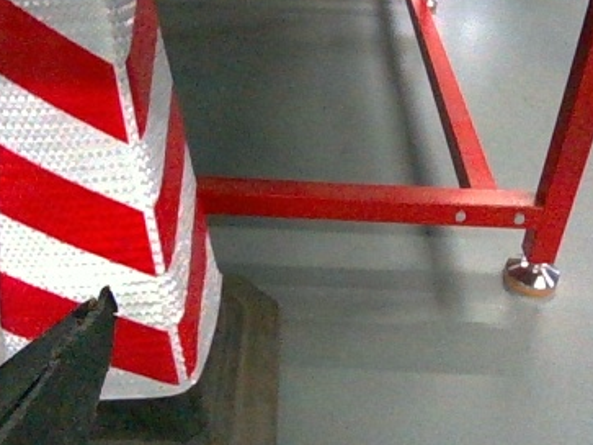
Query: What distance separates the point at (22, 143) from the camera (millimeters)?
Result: 527 millimeters
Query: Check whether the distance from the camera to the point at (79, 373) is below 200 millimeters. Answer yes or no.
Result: yes
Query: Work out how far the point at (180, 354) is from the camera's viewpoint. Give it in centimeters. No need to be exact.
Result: 64 centimeters
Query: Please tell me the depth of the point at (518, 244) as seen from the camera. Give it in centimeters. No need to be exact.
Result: 104 centimeters
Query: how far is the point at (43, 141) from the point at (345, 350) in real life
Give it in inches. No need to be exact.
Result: 19 inches
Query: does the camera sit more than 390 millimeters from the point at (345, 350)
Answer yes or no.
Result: yes
